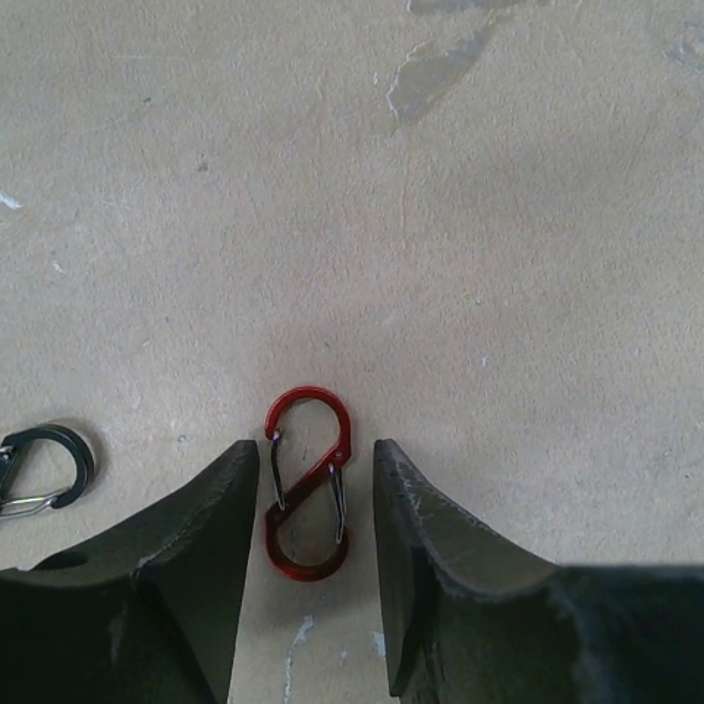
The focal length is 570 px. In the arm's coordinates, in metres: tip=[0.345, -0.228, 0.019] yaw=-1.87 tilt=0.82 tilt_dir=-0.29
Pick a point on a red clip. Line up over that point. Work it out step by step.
Red clip: pixel (327, 470)
Where the gripper would land: (315, 450)
Gap right in the image ≈ 0.003 m
Gap up in the image ≈ -0.004 m
Image right, in the arm's axes = (cos(yaw), sin(yaw)) = (cos(-1.87), sin(-1.87)) = (-0.295, -0.956)
Image up, in the arm's axes = (-sin(yaw), cos(yaw)) = (0.956, -0.295)
Move = gap right × image right + gap up × image up = 0.003 × (-0.295, -0.956) + (-0.004) × (0.956, -0.295) = (-0.005, -0.002) m
New position = tip + move = (0.345, -0.228) + (-0.005, -0.002) = (0.340, -0.230) m
Length of the move = √((-0.005)² + (-0.002)²) = 0.005 m
Lined up already (within 0.02 m)? 0.005 < 0.02, so yes
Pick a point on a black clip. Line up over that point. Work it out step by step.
Black clip: pixel (11, 453)
Where the gripper would land: (315, 450)
Gap right in the image ≈ -0.077 m
Gap up in the image ≈ 0.000 m
Image right, in the arm's axes = (cos(yaw), sin(yaw)) = (cos(-1.87), sin(-1.87)) = (-0.295, -0.956)
Image up, in the arm's axes = (-sin(yaw), cos(yaw)) = (0.956, -0.295)
Move = gap right × image right + gap up × image up = -0.077 × (-0.295, -0.956) + 0.000 × (0.956, -0.295) = (0.023, 0.074) m
New position = tip + move = (0.345, -0.228) + (0.023, 0.074) = (0.368, -0.154) m
Length of the move = √(0.023² + 0.074²) = 0.077 m
Lined up already (within 0.02 m)? 0.077 ≥ 0.02, so no
